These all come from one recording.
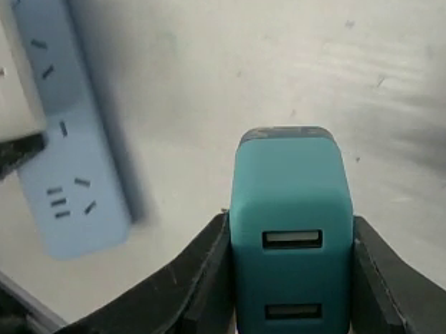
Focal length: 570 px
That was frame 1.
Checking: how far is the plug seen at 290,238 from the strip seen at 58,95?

20.5 cm.

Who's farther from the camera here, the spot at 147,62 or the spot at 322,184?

The spot at 147,62.

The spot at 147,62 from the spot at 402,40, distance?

13.4 cm.

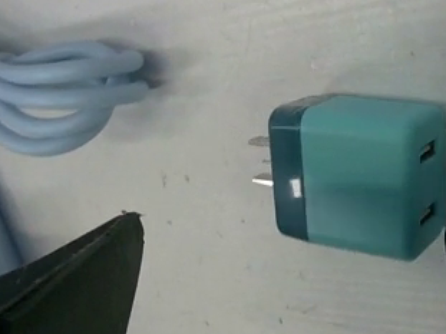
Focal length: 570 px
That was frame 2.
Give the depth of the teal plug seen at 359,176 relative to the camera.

14.7 cm.

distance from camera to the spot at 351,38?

17.1 cm.

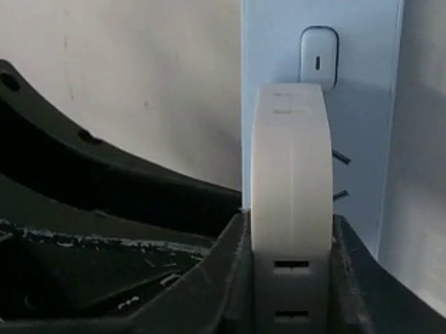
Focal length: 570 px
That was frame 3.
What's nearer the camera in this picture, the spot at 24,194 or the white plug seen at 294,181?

The white plug seen at 294,181.

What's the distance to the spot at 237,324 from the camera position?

9.7 cm.

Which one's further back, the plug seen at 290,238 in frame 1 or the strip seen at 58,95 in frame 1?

The strip.

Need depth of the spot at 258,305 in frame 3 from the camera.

12.4 cm.

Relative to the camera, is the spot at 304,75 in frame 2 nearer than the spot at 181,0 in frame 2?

Yes.

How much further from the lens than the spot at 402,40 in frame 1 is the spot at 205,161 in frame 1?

8.6 cm.

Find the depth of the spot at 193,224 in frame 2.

25.0 cm.

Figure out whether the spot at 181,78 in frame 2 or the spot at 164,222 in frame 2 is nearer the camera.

The spot at 181,78 in frame 2.

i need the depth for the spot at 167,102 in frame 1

27.3 cm.

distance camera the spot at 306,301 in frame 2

21.7 cm.

